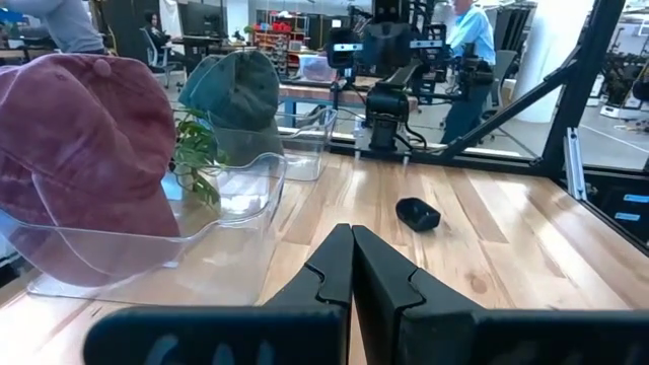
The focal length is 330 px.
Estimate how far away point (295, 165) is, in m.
0.703
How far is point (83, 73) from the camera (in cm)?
28.9
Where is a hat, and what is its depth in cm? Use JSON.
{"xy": [88, 133], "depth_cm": 26.3}
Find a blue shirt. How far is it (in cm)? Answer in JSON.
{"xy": [474, 30], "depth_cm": 282.2}
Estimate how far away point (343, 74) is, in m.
0.575
